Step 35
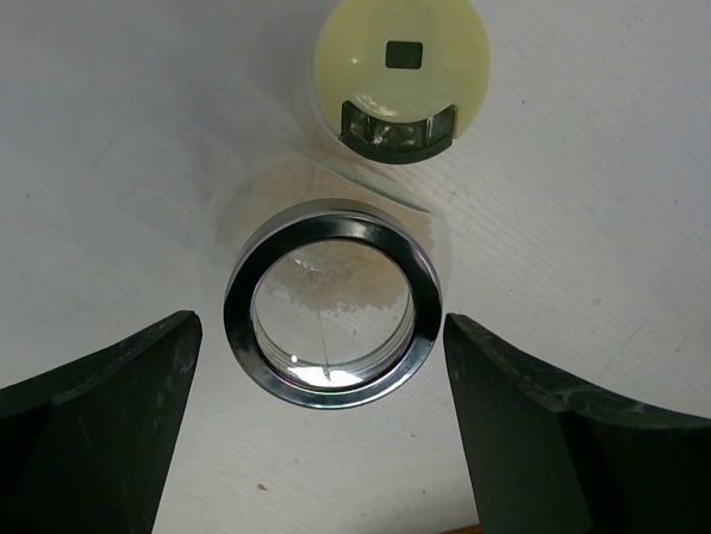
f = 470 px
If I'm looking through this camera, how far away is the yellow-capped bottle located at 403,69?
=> 12.2 cm.
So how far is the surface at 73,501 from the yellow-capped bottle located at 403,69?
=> About 11.9 cm, straight-line.
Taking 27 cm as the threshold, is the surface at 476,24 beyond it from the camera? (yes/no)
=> No
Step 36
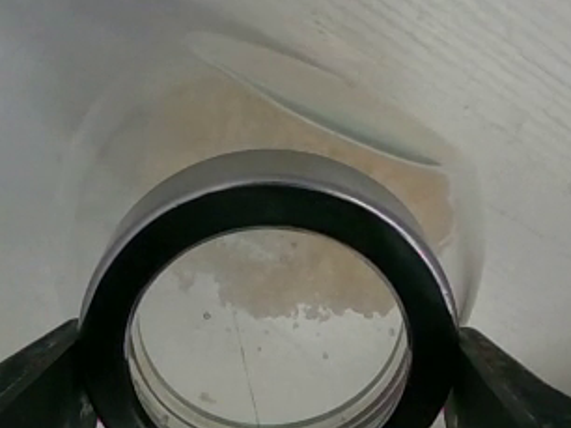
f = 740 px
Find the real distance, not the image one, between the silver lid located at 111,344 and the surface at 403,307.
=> Approximately 5.3 cm.
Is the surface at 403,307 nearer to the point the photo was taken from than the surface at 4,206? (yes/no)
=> Yes
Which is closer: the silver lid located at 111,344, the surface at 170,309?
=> The silver lid located at 111,344, it seems.
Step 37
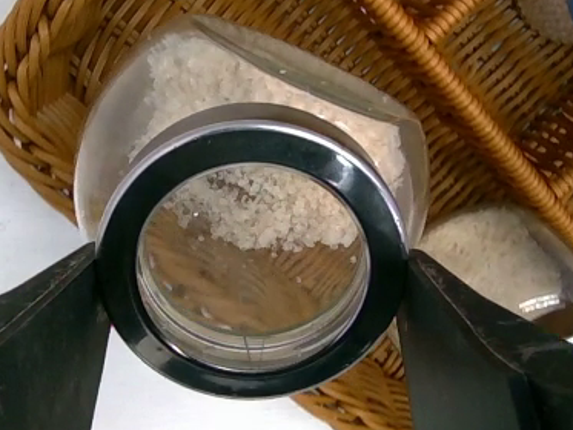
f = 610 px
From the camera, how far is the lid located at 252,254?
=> Close to 14.7 cm.
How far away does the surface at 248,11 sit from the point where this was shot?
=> 24.3 cm.
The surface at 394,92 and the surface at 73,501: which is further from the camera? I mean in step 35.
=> The surface at 394,92, I'd say.
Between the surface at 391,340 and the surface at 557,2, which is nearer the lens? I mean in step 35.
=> That's the surface at 391,340.
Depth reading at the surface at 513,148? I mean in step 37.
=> I'd say 22.6 cm.
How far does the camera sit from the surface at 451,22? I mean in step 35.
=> 11.9 cm, roughly.
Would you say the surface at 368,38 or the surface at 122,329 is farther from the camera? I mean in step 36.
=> It would be the surface at 368,38.
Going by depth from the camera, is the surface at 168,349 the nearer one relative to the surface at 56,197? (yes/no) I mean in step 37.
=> Yes
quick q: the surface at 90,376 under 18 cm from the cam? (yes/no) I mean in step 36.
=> Yes
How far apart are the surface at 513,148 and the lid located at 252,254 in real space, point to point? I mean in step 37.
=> About 12.7 cm, straight-line.
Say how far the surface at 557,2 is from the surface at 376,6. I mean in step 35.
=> Best guess: 14.8 cm.
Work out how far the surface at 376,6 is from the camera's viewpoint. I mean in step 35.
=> Estimated at 11.6 cm.
